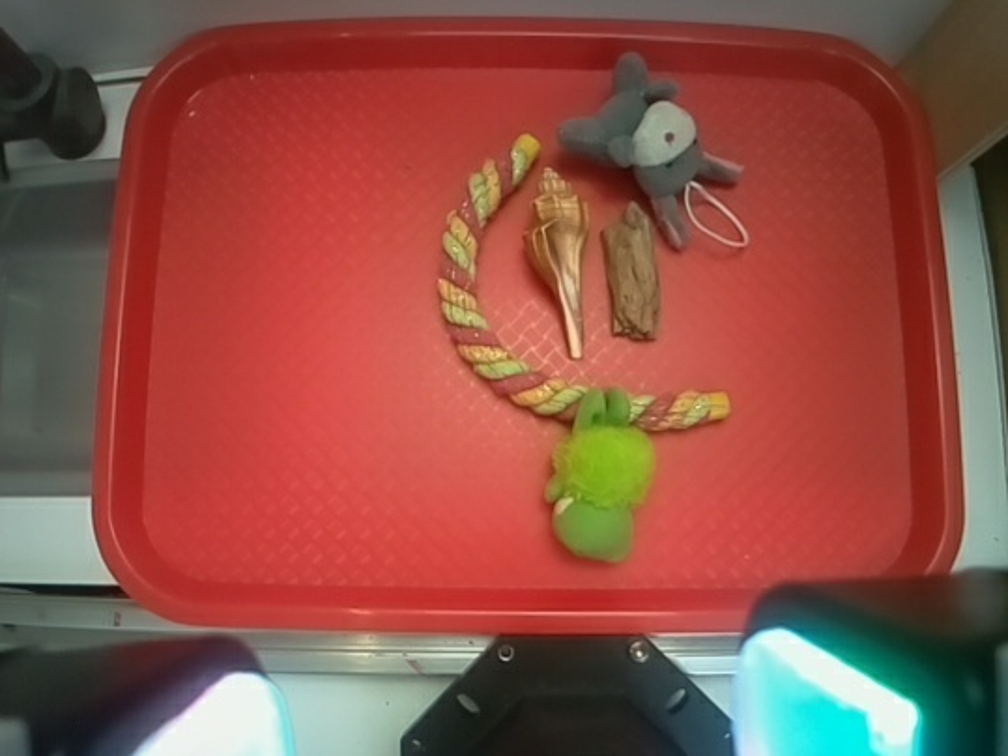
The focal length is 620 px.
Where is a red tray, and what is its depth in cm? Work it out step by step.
Location: (288, 508)
Opposite edges: (105, 327), (949, 327)
Span in pixels = 949 − 105 = 844 px
Real span ≈ 41.2 cm
Distance = focal length × real span ÷ span in pixels = 620 × 41.2 ÷ 844 = 30.3 cm
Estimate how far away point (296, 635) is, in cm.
29.8
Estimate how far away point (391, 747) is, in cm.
29.6
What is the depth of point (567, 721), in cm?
24.1
